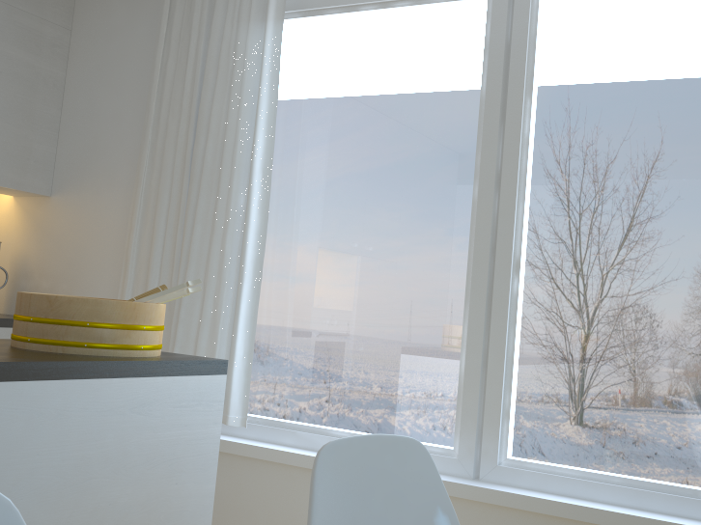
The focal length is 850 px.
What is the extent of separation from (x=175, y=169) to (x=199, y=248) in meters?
0.40

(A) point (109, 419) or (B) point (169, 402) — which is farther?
(B) point (169, 402)

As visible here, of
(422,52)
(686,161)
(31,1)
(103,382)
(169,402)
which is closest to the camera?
(103,382)

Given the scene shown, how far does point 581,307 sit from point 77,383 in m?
1.79

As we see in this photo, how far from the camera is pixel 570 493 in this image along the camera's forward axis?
2.93 metres

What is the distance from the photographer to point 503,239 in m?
3.14

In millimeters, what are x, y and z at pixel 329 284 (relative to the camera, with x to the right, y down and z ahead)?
(-85, 89, 3533)

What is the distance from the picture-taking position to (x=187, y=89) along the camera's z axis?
3.81m

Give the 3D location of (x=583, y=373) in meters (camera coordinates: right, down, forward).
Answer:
(0.82, 0.39, 2.98)

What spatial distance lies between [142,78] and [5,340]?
77.9 inches

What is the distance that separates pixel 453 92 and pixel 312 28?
30.2 inches

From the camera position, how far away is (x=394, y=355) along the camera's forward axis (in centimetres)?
335

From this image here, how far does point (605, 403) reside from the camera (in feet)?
9.61

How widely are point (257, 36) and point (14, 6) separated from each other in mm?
1257

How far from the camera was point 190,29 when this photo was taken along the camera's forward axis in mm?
3838

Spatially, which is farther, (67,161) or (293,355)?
(67,161)

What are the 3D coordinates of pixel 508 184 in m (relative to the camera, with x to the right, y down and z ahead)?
(0.59, -0.29, 3.15)

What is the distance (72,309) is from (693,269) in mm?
1959

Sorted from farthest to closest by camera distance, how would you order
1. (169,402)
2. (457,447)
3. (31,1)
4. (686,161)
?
(31,1)
(457,447)
(686,161)
(169,402)

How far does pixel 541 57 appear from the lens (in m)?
3.16

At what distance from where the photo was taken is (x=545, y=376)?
304 centimetres

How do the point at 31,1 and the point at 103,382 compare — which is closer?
the point at 103,382

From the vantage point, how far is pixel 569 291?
303cm
